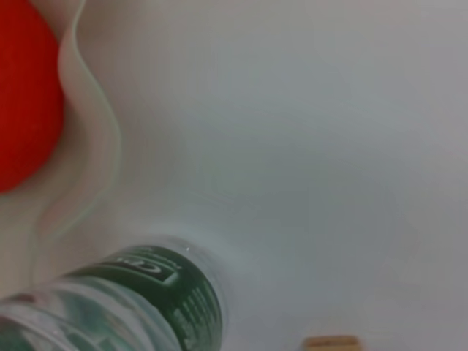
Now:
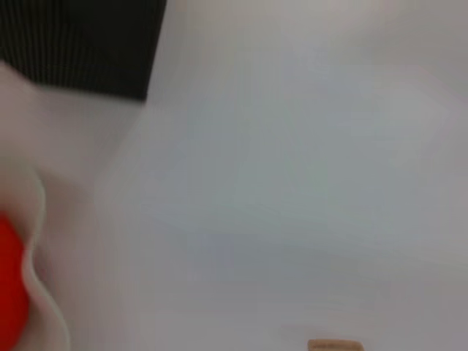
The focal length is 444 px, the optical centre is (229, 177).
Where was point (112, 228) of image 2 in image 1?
[163, 39]
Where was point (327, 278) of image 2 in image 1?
[433, 114]
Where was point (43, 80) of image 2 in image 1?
out of view
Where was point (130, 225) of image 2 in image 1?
[186, 37]
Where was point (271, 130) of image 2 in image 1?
out of view
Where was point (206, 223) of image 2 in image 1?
[282, 38]
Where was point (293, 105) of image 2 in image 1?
out of view
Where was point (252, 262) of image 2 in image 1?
[338, 91]
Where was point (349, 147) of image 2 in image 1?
out of view
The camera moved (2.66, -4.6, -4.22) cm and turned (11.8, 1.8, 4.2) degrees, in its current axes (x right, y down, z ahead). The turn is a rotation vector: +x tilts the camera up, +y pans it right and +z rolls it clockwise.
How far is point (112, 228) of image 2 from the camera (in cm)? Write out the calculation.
Match in image 1: (163, 39)
Lens distortion: small
Without the rotation = (163, 39) rotated by (-11.8, -1.8, -4.2) degrees = (145, 139)
Parallax in y = 139 − 228 = -89 px
Pixels from centre = 139 − 177 = -38 px
Depth = (focal length × move down − pixels from centre × move ahead) ÷ parallax = (444 × (-4.6) − (-38) × (-4.22)) ÷ (-89) = (-2042.4 − 160.36) ÷ (-89) = -2202.76 ÷ (-89) = 24.8 cm
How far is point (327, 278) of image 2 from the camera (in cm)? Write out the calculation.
Match in image 1: (433, 114)
Lens distortion: small
Without the rotation = (433, 114) rotated by (-11.8, -1.8, -4.2) degrees = (412, 192)
Parallax in y = 192 − 278 = -86 px
Pixels from centre = 192 − 177 = 15 px
Depth = (focal length × move down − pixels from centre × move ahead) ÷ parallax = (444 × (-4.6) − 15 × (-4.22)) ÷ (-86) = (-2042.4 − (-63.3)) ÷ (-86) = -1979.1 ÷ (-86) = 23.0 cm
